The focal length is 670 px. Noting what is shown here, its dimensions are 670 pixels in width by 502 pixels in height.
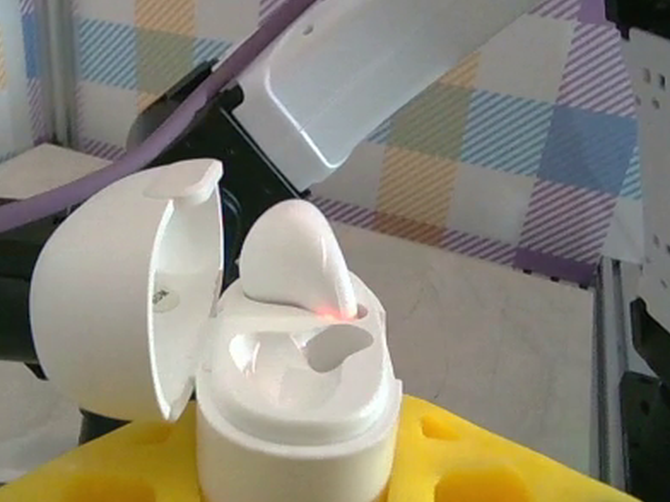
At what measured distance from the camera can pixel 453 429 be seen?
79mm

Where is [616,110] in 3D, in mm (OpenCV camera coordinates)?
(293, -148, 708)

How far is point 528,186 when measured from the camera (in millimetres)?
776

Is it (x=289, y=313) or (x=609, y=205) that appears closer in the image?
(x=289, y=313)

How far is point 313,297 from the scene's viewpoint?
0.08 meters

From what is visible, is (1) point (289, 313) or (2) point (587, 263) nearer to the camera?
(1) point (289, 313)

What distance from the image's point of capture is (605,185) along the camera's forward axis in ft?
2.45

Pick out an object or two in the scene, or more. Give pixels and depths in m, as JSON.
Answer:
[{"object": "charging case", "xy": [298, 461], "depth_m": 0.061}]

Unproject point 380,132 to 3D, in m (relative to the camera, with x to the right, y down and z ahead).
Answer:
(0.054, -0.143, 0.802)

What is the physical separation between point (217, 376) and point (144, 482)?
0.01 m

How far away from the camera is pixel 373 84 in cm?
26.4

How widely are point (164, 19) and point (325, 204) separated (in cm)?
31.5

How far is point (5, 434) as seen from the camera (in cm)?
46.0

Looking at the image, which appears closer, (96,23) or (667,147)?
(667,147)

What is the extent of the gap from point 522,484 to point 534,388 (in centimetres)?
53.3

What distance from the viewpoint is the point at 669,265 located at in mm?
394

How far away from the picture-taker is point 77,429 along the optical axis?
0.47 meters

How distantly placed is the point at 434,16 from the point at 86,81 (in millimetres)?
769
